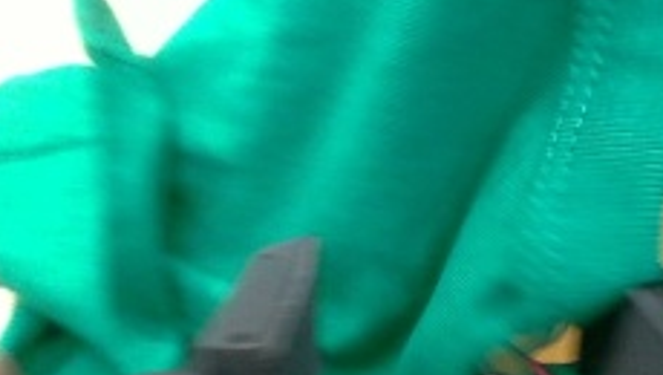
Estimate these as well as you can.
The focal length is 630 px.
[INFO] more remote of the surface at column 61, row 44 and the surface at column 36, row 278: surface at column 61, row 44
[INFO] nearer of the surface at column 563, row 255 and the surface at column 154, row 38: surface at column 563, row 255
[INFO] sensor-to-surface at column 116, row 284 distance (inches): 5.6
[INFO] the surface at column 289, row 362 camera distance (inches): 3.0
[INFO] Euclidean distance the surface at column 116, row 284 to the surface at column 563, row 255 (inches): 4.0
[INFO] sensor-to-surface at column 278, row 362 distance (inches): 2.8
